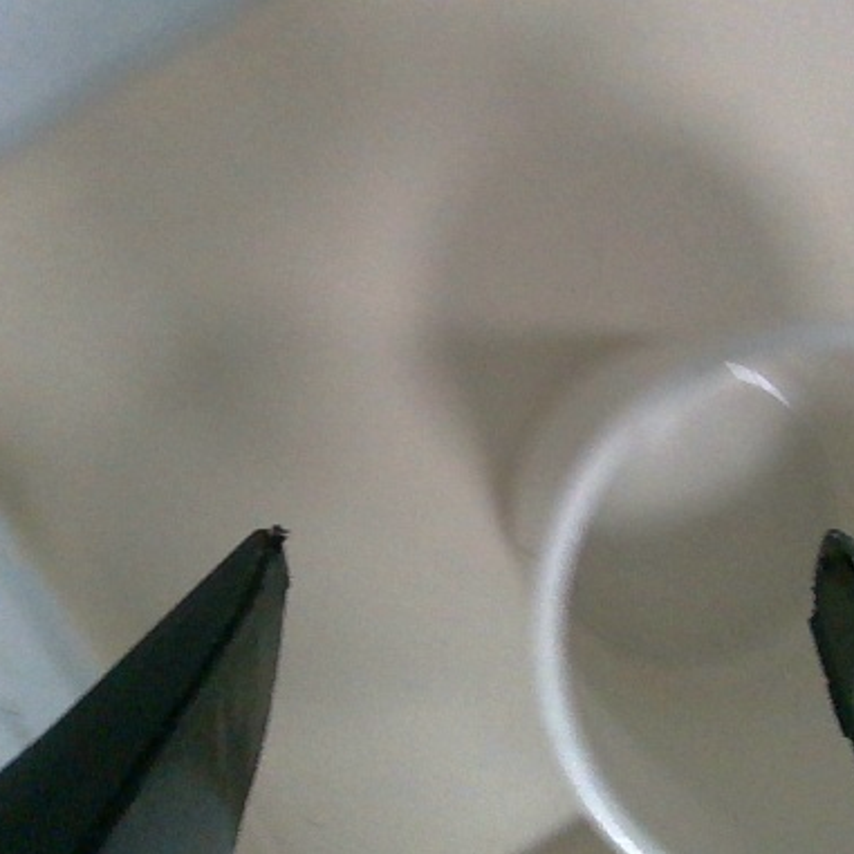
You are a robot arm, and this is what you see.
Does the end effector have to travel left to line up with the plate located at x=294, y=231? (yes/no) yes
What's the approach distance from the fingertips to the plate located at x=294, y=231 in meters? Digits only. 0.120
